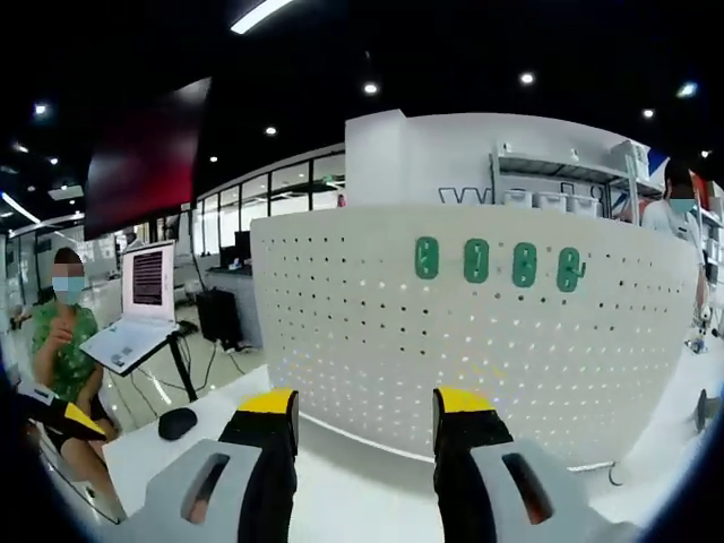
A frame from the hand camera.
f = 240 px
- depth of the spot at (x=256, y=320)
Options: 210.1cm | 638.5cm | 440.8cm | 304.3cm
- 210.1cm
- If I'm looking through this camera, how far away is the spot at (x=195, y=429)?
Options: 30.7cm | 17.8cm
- 30.7cm
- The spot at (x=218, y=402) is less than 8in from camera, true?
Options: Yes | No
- No
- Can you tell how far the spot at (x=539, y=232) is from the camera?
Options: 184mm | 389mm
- 184mm
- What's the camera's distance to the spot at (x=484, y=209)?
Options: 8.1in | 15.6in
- 8.1in
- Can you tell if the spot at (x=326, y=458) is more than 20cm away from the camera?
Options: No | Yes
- Yes
